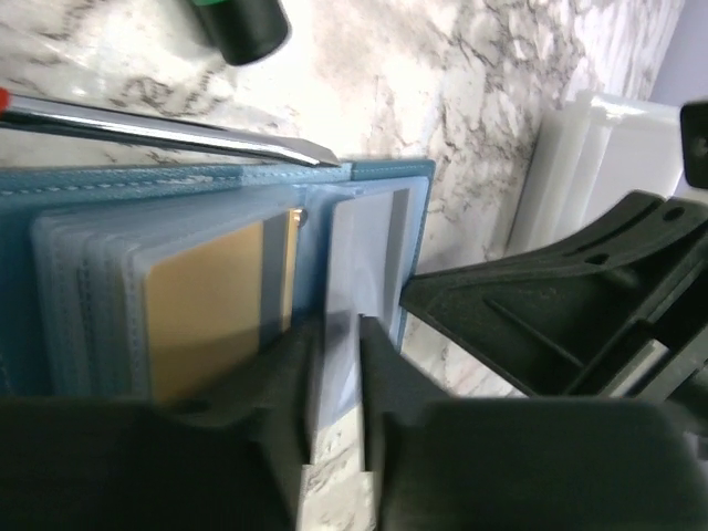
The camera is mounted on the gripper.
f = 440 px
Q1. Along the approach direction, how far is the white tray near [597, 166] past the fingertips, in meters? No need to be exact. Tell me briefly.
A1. It's 0.14 m.

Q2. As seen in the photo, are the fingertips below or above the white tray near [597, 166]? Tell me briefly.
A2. In the photo, the fingertips are below the white tray near [597, 166].

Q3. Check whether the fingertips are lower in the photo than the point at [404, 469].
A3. No.

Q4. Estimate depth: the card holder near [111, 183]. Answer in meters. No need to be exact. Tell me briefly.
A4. It's about 0.09 m away.

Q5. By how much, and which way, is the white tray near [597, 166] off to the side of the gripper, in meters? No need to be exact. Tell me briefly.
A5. About 0.15 m to the right, I think.

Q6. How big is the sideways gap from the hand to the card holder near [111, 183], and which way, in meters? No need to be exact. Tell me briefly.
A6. 0.04 m to the left or so.

